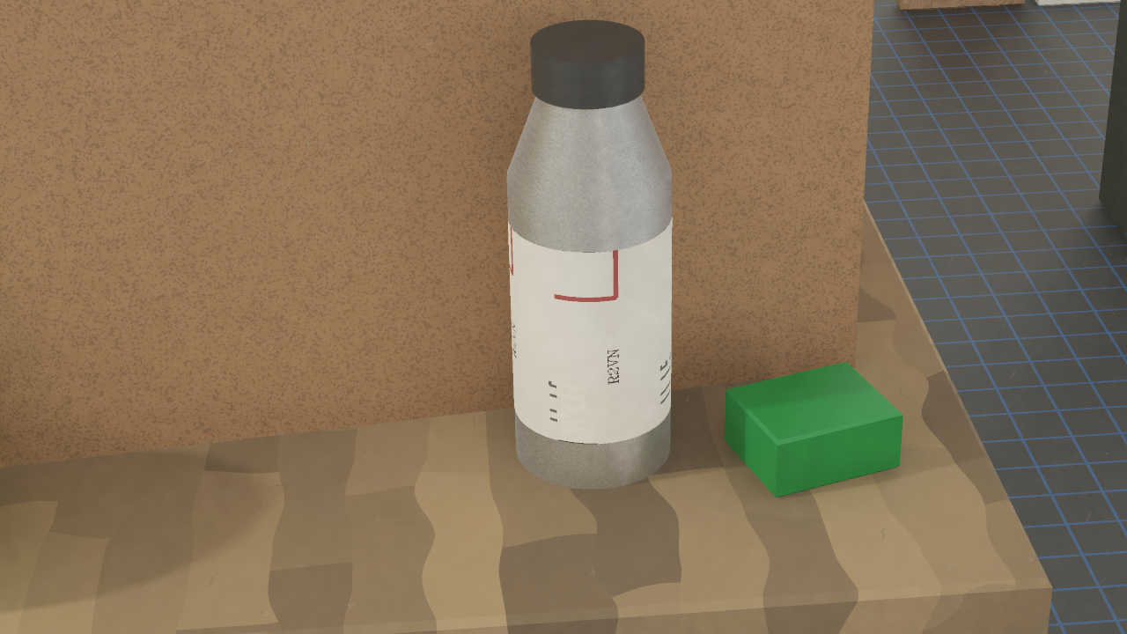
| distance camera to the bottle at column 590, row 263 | 578 mm. |
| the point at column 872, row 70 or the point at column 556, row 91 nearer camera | The point at column 556, row 91. |
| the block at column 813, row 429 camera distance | 603 mm. |
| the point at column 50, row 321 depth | 609 mm. |
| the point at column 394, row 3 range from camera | 584 mm. |
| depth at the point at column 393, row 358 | 636 mm. |
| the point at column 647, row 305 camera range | 591 mm. |
